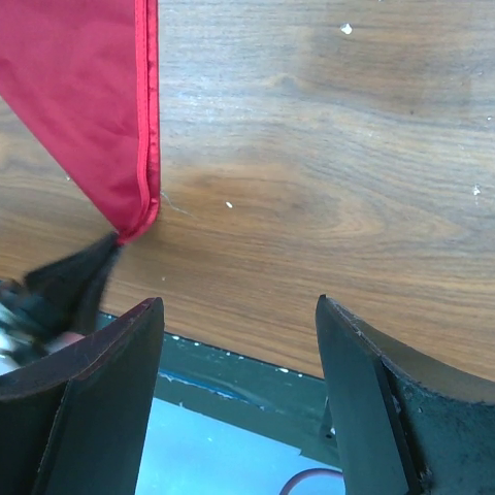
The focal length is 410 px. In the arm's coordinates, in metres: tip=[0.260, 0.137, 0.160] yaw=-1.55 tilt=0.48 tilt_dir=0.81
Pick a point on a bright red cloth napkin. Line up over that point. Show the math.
Bright red cloth napkin: pixel (72, 64)
Where the gripper would land: (318, 170)
Error right in the image ≈ -0.184 m
Error up in the image ≈ 0.059 m
Image right, in the arm's axes = (cos(yaw), sin(yaw)) = (cos(-1.55), sin(-1.55)) = (0.021, -1.000)
Image up, in the arm's axes = (-sin(yaw), cos(yaw)) = (1.000, 0.021)
Move = error right · image right + error up · image up = -0.184 · (0.021, -1.000) + 0.059 · (1.000, 0.021) = (0.055, 0.185) m
Target = tip + move = (0.260, 0.137) + (0.055, 0.185) = (0.315, 0.322) m
Length of the move = √(0.055² + 0.185²) = 0.193 m
Lined up before moving (within 0.02 m)? 0.193 ≥ 0.02, so no
